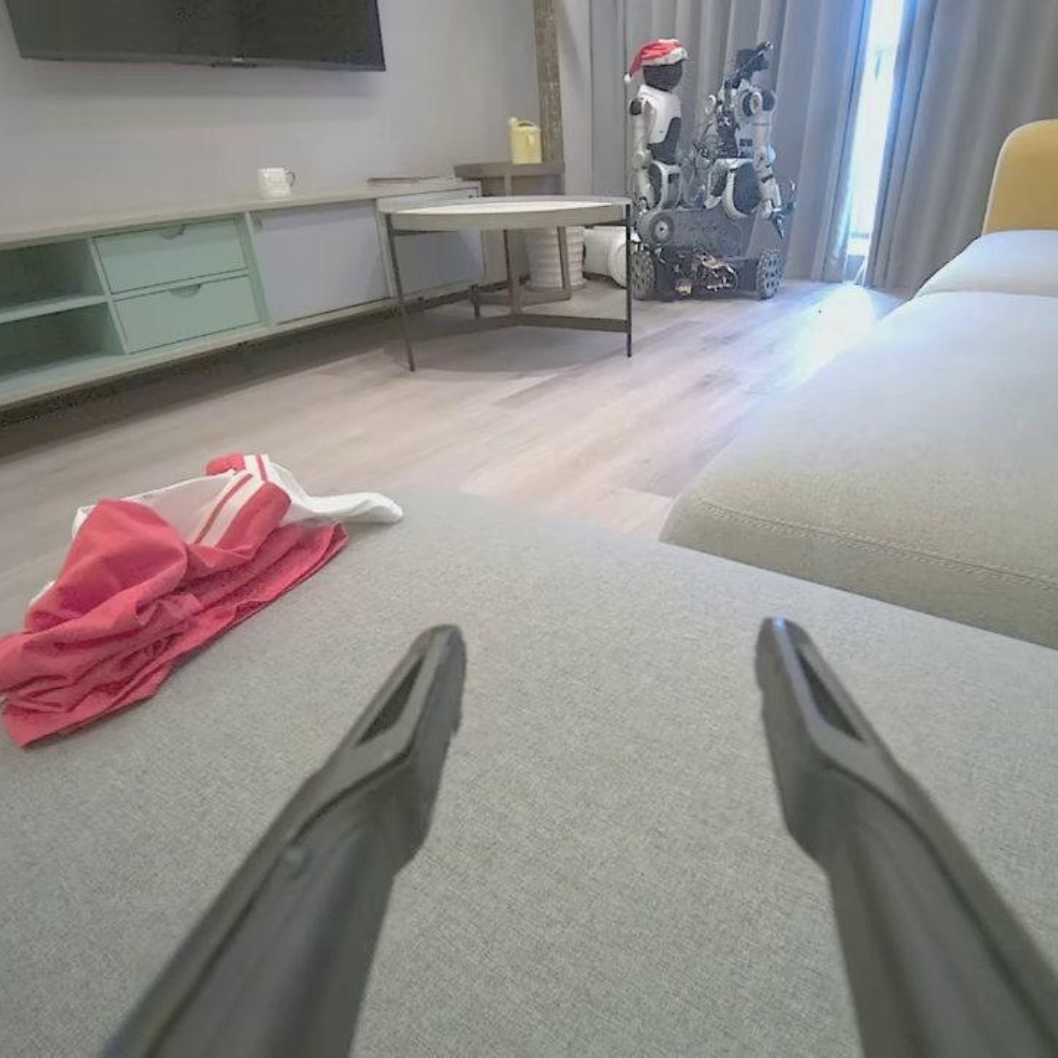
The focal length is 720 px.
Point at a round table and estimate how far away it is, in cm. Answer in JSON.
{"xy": [510, 219], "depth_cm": 202.5}
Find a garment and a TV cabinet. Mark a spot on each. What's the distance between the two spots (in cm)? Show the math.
Garment: pixel (149, 587), depth ≈ 38.4 cm
TV cabinet: pixel (99, 303), depth ≈ 181.5 cm
Difference across the image ≈ 127.2 cm
Depth difference = 181.5 - 38.4 = 143.1 cm
Distance = sqrt(difference across the image^2 + depth difference^2) = sqrt(127.2^2 + 143.1^2) = 191.5 cm
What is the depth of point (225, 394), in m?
2.173
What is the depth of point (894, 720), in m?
0.341
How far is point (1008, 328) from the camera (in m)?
1.094
